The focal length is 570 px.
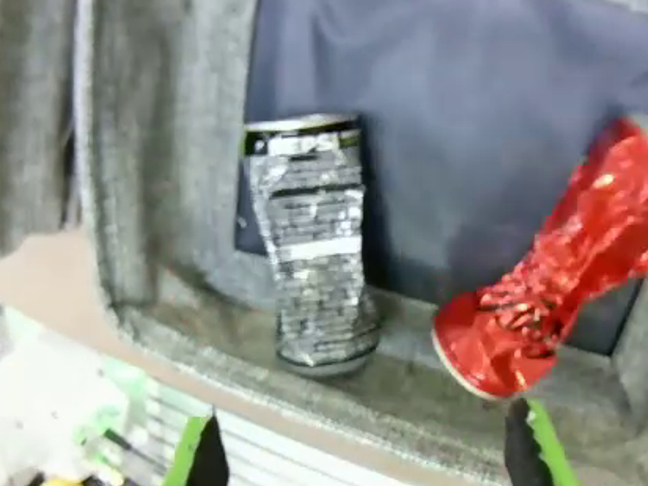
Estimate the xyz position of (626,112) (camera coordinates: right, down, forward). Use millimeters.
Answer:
(126, -57, 215)

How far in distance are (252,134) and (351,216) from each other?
5.5 centimetres

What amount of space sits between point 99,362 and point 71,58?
0.404m

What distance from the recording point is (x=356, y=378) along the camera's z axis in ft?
0.877

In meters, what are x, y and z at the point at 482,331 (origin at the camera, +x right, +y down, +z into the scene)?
(0.063, 0.035, 0.221)

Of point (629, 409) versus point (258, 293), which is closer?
point (629, 409)

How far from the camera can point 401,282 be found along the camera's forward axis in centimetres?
28.1

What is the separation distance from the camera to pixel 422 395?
26.3 cm

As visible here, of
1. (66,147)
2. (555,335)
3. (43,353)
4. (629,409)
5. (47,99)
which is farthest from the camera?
(43,353)

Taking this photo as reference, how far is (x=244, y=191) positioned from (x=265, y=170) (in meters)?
0.063

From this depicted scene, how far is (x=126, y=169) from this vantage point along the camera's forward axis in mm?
260

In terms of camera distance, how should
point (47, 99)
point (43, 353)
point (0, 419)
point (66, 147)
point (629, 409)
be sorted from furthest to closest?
point (43, 353)
point (0, 419)
point (66, 147)
point (47, 99)
point (629, 409)

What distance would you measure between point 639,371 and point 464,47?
169 millimetres

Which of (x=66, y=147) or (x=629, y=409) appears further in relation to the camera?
(x=66, y=147)

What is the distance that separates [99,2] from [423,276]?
19.3 centimetres

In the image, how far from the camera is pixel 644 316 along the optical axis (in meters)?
0.234

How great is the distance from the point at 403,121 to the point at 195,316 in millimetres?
143

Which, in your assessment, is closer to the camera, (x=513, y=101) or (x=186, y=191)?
(x=513, y=101)

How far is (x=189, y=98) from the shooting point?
0.923 feet

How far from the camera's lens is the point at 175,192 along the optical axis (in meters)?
0.293

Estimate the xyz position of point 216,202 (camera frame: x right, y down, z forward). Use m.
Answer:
(-0.058, -0.022, 0.304)

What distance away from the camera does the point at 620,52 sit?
208 millimetres

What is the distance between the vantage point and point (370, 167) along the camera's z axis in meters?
0.269
